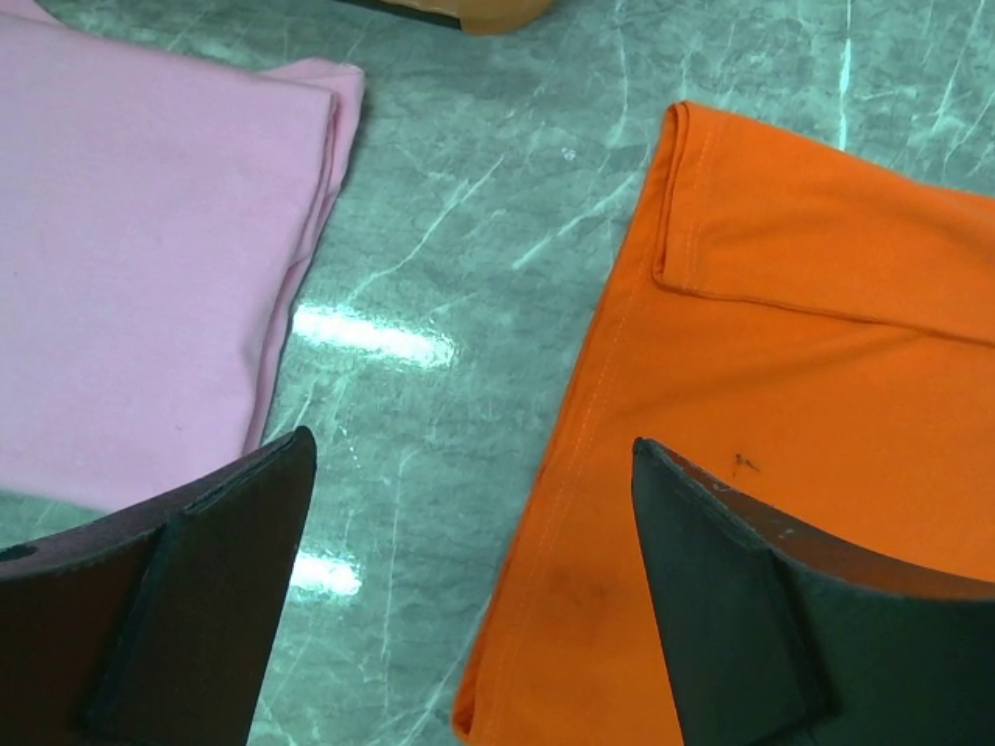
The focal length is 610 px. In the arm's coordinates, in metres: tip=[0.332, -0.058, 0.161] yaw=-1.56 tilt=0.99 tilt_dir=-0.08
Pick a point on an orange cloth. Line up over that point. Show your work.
Orange cloth: pixel (793, 327)
Spot straight below the gripper: (445, 443)
Error right in the image ≈ 0.178 m
Error up in the image ≈ 0.060 m
Image right, in the arm's axes = (cos(yaw), sin(yaw)) = (cos(-1.56), sin(-1.56)) = (0.011, -1.000)
Image up, in the arm's axes = (-sin(yaw), cos(yaw)) = (1.000, 0.011)
Move = error right × image right + error up × image up = 0.178 × (0.011, -1.000) + 0.060 × (1.000, 0.011) = (0.062, -0.177) m
New position = tip + move = (0.332, -0.058) + (0.062, -0.177) = (0.394, -0.235) m
Distance to move = √(0.062² + (-0.177)²) = 0.188 m
Already lined up (within 0.02 m)? 0.188 ≥ 0.02, so no
